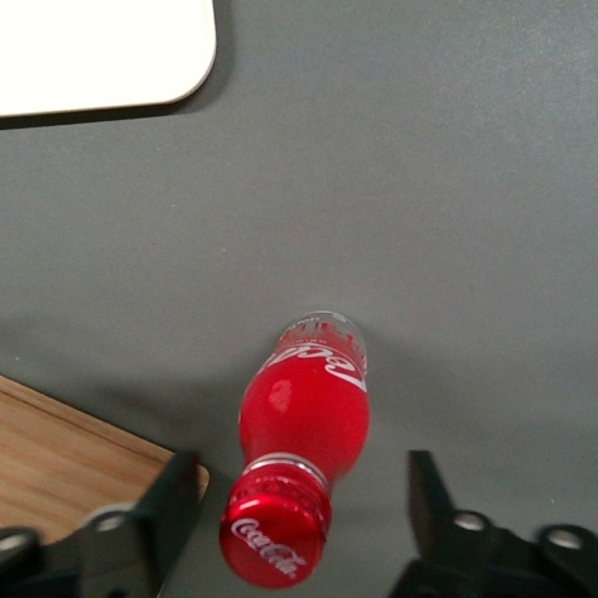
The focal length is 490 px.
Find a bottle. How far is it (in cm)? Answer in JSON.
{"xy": [303, 428], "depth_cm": 15.1}
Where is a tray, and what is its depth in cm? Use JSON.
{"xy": [56, 52], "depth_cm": 27.2}
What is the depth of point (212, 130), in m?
0.279
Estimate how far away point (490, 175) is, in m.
0.279
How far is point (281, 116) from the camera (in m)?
0.277
